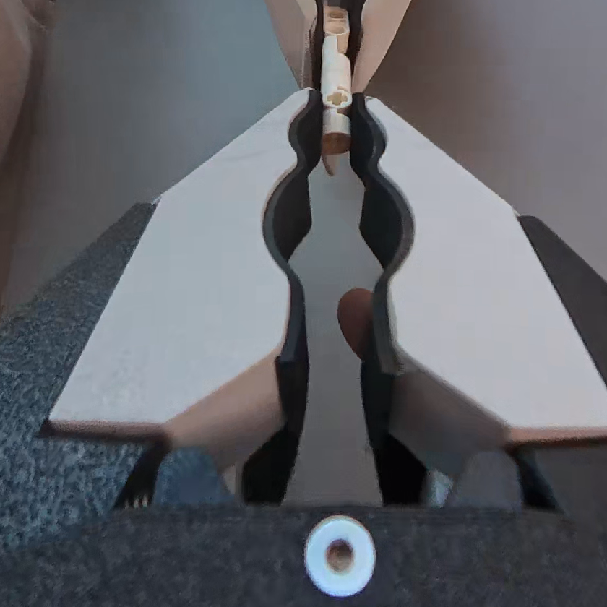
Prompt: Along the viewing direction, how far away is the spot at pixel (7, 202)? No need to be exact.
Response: About 23 cm from the camera.

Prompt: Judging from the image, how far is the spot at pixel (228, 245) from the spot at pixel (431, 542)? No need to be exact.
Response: Around 5 cm.

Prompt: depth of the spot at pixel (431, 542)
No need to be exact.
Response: Roughly 6 cm from the viewpoint.

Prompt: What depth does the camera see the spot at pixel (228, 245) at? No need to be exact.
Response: Roughly 9 cm.

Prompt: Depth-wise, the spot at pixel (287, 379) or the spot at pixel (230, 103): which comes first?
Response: Pretty sure it's the spot at pixel (287, 379).

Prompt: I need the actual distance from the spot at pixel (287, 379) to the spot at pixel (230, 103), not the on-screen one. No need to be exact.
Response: Straight line: 16 cm.

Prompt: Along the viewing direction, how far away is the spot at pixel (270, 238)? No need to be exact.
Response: Roughly 9 cm from the viewpoint.

